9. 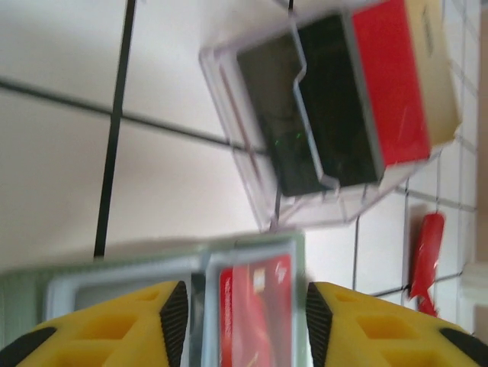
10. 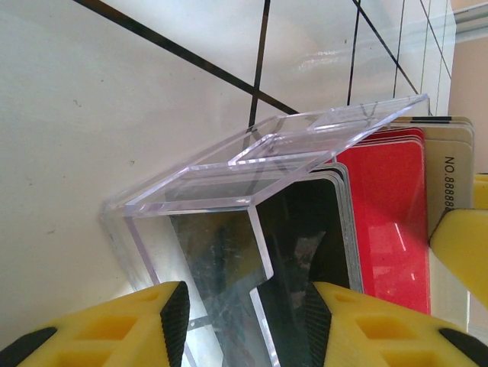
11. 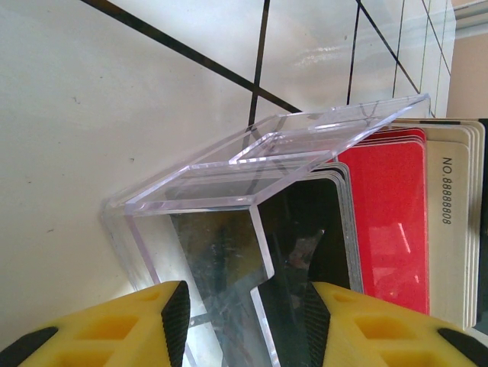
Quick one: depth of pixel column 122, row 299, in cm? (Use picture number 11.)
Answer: 7.7 cm
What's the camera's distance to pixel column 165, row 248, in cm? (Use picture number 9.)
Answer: 13.9 cm
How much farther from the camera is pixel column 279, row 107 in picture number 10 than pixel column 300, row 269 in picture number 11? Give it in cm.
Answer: 6.7 cm
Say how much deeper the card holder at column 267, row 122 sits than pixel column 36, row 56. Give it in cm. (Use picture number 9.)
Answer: 5.8 cm
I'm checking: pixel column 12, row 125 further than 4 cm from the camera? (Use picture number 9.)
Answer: yep
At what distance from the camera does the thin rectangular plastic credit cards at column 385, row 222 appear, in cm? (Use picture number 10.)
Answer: 10.7 cm
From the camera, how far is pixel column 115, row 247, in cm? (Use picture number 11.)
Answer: 9.4 cm
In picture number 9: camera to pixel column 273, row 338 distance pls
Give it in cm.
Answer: 17.1 cm
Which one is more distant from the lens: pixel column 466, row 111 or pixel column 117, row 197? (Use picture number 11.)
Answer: pixel column 466, row 111
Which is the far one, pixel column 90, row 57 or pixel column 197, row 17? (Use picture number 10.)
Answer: pixel column 197, row 17
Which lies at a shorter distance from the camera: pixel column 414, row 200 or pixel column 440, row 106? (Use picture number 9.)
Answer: pixel column 440, row 106
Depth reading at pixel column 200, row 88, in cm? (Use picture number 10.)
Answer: 11.6 cm
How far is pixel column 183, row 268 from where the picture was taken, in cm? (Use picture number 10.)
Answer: 10.8 cm
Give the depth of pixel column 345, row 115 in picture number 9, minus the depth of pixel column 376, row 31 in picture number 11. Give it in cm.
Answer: -9.9 cm
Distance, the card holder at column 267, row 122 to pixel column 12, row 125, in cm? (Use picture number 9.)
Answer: 11.3 cm
